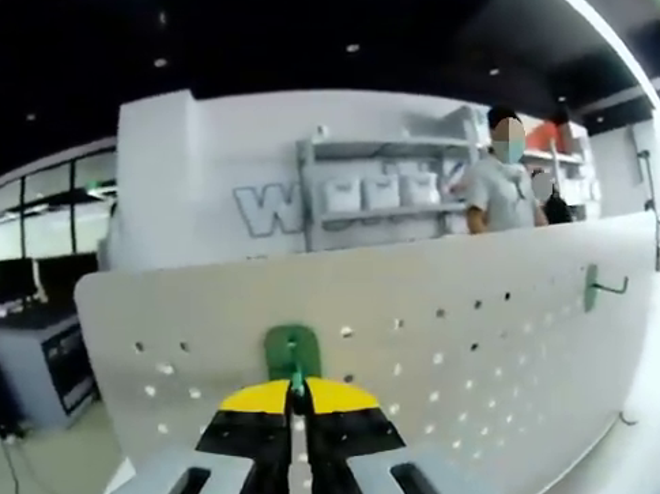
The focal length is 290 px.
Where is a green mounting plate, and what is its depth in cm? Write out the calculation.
Pixel: (290, 343)
Endpoints: (266, 354), (319, 349)
Apparent span = √((319 - 266)² + (354 - 349)²) = 53 px
True span ≈ 2.4 cm
Depth = focal length × true span / apparent span = 290 × 2.4 / 53 = 13.1 cm
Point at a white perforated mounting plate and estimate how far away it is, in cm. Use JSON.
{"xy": [471, 336], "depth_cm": 13.4}
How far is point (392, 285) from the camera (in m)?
0.130
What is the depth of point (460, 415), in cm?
13.6
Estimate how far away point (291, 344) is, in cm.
12.6
